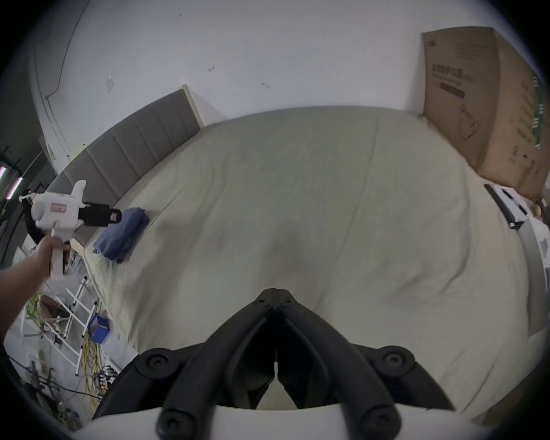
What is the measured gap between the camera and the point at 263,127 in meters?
0.707

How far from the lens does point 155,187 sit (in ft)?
1.905

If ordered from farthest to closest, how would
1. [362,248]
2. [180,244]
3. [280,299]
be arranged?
[180,244] → [362,248] → [280,299]

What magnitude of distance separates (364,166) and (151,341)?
0.570 meters

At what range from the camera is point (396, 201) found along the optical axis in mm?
277

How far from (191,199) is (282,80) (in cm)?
86.1

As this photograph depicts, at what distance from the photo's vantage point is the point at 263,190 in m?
0.380

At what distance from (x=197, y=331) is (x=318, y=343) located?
23.0 cm

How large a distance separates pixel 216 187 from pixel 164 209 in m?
0.186

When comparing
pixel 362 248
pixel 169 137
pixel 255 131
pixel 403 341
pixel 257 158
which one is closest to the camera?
pixel 403 341

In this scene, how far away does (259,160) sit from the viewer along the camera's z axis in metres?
0.482

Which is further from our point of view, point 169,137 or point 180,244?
point 169,137

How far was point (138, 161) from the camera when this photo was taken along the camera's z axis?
72.0cm

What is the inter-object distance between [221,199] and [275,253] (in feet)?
0.677

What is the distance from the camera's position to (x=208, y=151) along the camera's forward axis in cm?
66.2

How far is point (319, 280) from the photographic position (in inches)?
8.77

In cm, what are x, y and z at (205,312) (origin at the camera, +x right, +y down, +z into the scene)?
(-10.4, 14.1, 22.2)

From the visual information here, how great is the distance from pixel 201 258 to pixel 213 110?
3.868ft

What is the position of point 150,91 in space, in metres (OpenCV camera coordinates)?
(-1.096, -1.129, 0.953)

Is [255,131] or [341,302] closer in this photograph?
[341,302]

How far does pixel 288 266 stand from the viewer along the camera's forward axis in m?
0.247

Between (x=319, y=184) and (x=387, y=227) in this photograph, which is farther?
(x=319, y=184)

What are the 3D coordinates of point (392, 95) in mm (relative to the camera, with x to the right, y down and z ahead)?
(637, -672, 618)
